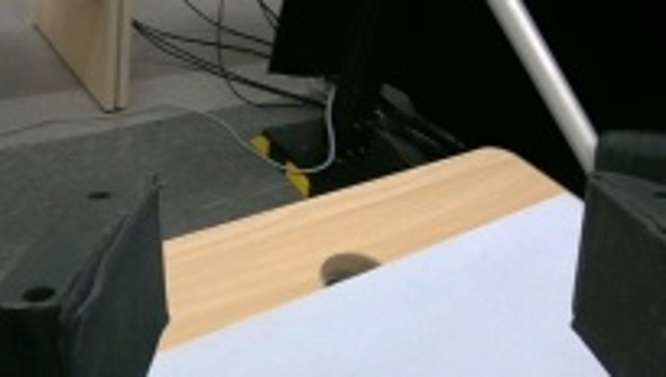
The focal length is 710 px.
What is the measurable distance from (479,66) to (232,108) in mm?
719

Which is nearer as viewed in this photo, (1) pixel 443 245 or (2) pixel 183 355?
(2) pixel 183 355

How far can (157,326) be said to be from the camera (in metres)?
0.10

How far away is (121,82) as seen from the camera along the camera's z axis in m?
1.77

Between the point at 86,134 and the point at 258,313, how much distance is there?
140.7 centimetres

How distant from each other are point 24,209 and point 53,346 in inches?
58.23

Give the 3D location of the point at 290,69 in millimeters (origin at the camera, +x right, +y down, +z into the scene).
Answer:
(-105, -296, 1748)

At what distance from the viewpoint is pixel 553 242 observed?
0.53m

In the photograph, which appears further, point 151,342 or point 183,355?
point 183,355

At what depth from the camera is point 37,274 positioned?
2.85 inches

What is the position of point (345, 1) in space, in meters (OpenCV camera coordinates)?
(0.030, -0.428, 1.604)

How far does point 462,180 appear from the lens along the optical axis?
612mm

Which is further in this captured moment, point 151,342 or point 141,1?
point 141,1

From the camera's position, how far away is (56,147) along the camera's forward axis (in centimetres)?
162.0

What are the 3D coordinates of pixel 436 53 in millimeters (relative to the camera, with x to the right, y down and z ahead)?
(232, -302, 1577)

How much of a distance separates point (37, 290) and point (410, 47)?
1615 mm

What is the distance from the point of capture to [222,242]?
1.586 feet

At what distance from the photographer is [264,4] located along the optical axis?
1872 millimetres

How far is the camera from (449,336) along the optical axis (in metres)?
0.43

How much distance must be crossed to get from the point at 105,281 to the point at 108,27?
1716 mm

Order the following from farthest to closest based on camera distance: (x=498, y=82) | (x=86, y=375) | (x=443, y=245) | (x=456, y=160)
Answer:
1. (x=498, y=82)
2. (x=456, y=160)
3. (x=443, y=245)
4. (x=86, y=375)

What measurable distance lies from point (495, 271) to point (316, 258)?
4.81 inches

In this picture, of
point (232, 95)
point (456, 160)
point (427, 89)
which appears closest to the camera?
point (456, 160)
